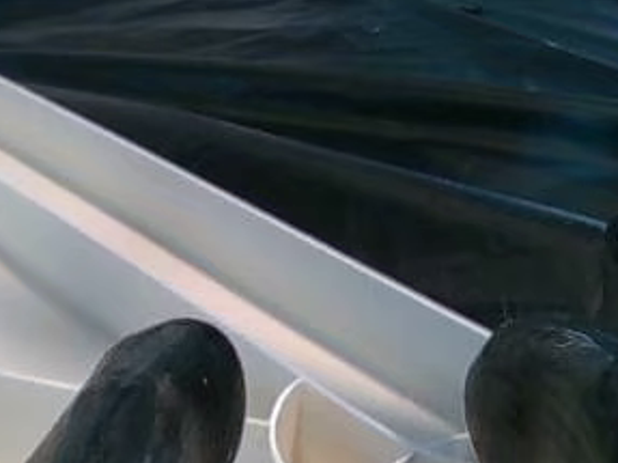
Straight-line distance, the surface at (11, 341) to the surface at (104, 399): 0.19 m.
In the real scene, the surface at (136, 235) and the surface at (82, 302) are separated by 0.04 m, point to point.
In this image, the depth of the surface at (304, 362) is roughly 0.24 m.
